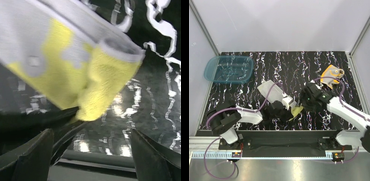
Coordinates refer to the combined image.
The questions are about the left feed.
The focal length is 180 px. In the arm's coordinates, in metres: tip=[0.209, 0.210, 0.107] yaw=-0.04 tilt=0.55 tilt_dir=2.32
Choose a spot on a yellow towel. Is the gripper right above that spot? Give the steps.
Yellow towel: at (103, 85)
Going straight down, the gripper lands at: (124, 90)
Offset right in the picture ≈ -0.011 m
Offset up in the picture ≈ 0.021 m
Picture right, in the arm's axes = (cos(yaw), sin(yaw)) = (cos(-0.04), sin(-0.04)) = (0.999, -0.040)
Picture up, in the arm's axes = (-sin(yaw), cos(yaw)) = (0.040, 0.999)
Move = offset right × picture right + offset up × picture up = -0.011 × (0.999, -0.040) + 0.021 × (0.040, 0.999) = (-0.010, 0.021) m
Goal = tip + move = (0.209, 0.210) + (-0.010, 0.021) = (0.199, 0.231) m
Length of the move = √((-0.010)² + 0.021²) = 0.023 m
Lined up (within 0.02 m)? 0.023 ≥ 0.02, so no
